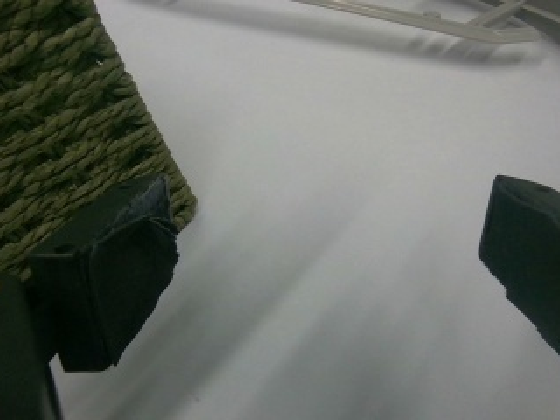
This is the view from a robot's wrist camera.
additional distance the spot at (529, 35) beyond the spot at (415, 286) = 8.6 cm
additional distance the spot at (419, 49) beyond the spot at (130, 245) = 15.9 cm
additional distance the spot at (419, 308) beyond the spot at (102, 303) = 6.3 cm
